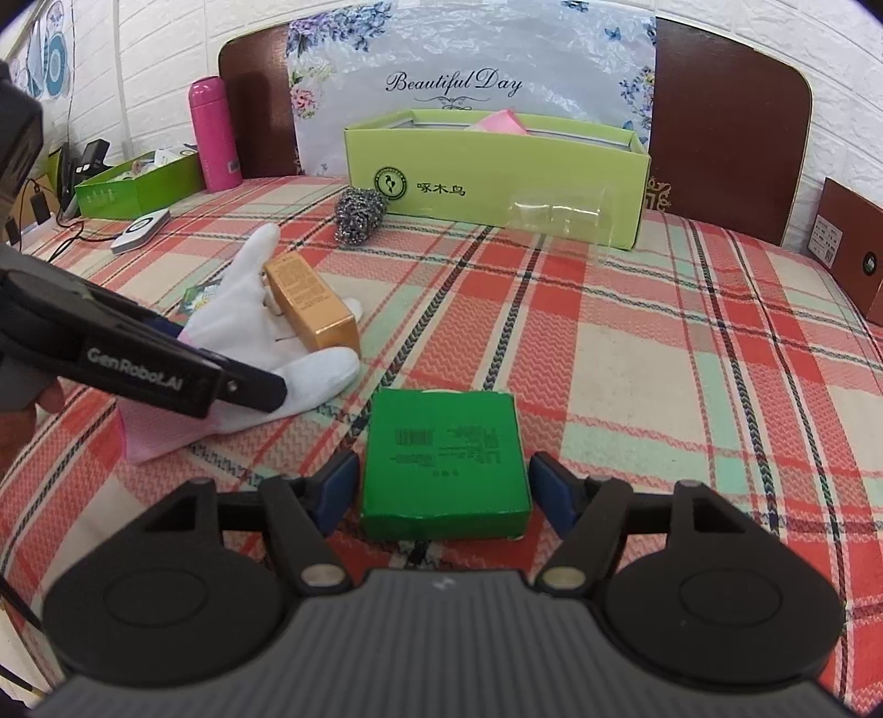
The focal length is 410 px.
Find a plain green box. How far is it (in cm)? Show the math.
Location: (443, 459)
Opposite edges: (364, 464), (525, 464)
Size in pixels = 525 − 364 = 161 px
Actual size ≈ 5.4 cm
Depth = focal length × actual size ÷ size in pixels = 410 × 5.4 ÷ 161 = 13.8 cm
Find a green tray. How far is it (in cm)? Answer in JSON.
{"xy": [138, 185], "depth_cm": 44.6}
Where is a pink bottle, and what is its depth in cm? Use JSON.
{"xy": [216, 133], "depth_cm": 49.9}
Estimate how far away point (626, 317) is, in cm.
25.8
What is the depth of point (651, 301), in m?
0.27
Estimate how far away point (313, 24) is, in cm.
40.8
